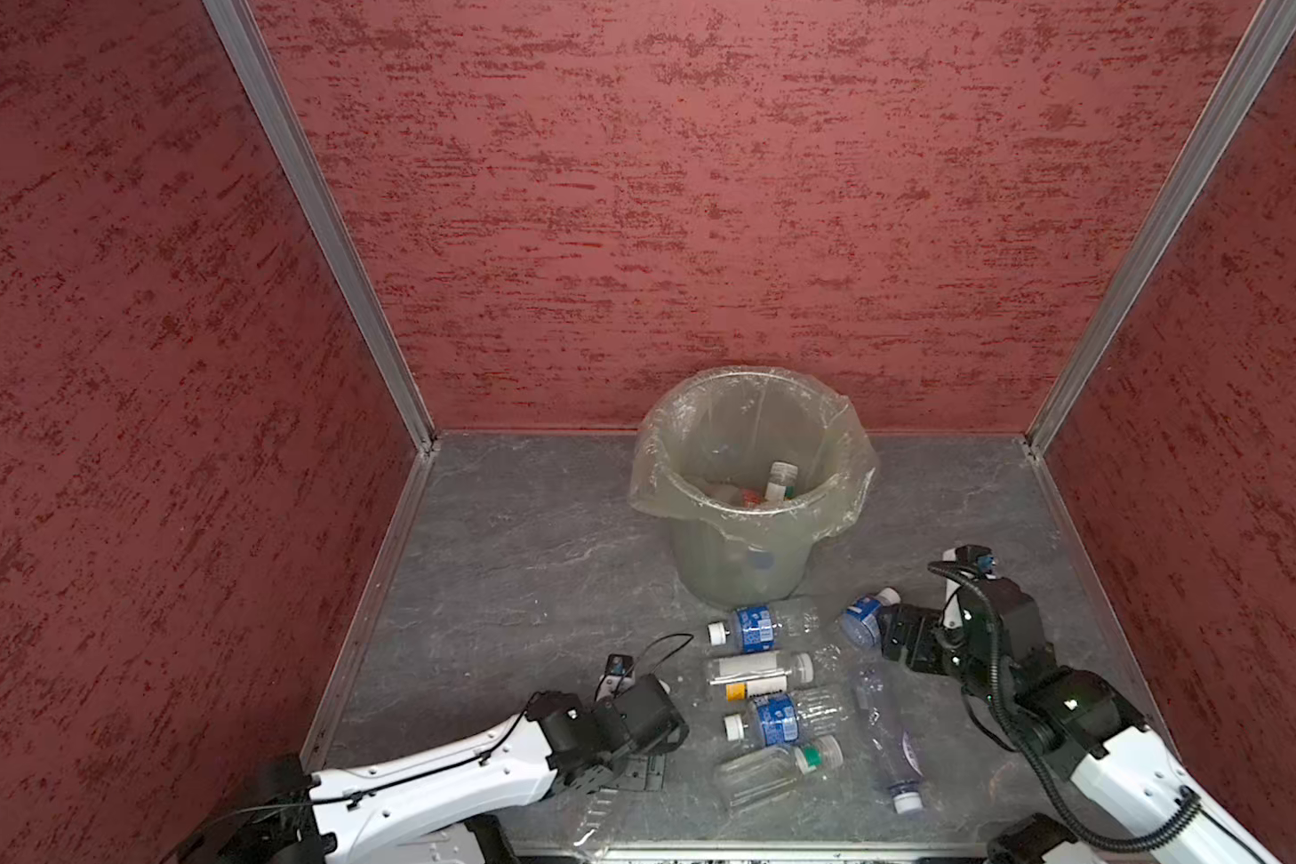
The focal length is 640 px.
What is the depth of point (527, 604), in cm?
101.2
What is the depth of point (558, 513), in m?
1.13
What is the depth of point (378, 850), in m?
0.47
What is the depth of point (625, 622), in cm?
99.1
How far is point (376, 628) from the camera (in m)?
1.00
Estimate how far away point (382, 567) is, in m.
1.11
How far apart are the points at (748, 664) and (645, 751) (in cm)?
29.2
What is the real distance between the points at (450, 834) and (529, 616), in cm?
39.5
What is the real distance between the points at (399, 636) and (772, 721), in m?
0.57
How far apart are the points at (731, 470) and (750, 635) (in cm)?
26.4
